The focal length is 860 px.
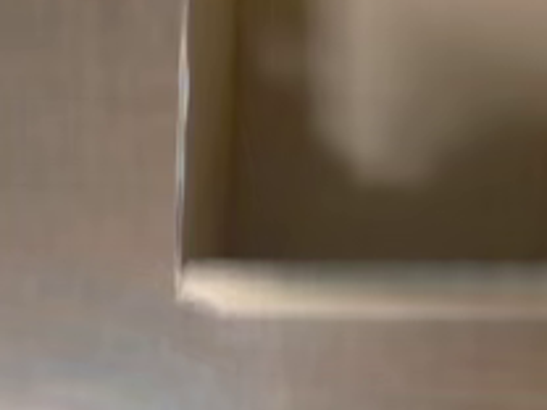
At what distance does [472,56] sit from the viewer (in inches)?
11.86

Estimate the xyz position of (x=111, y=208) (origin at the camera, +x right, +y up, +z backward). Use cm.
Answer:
(-5.6, -0.2, -30.0)

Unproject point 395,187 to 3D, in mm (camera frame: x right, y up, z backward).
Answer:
(43, 6, -295)

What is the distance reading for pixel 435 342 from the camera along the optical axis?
11.19 inches

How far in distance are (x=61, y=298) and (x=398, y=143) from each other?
0.128 meters

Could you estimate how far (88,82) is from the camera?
0.309 meters

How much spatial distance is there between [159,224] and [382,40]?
0.102 metres

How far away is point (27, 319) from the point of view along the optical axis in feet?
0.969

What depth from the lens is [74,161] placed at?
0.304 m

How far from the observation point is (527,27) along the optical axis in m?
0.302

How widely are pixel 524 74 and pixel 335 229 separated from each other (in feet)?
0.285

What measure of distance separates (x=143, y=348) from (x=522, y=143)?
0.148m

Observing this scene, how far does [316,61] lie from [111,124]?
0.250 ft

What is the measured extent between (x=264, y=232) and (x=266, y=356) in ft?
0.138

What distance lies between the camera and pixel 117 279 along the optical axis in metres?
0.296

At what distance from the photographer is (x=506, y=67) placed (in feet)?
0.983

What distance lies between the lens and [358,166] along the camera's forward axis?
297mm

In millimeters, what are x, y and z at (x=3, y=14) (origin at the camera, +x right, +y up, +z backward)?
(-98, 69, -317)
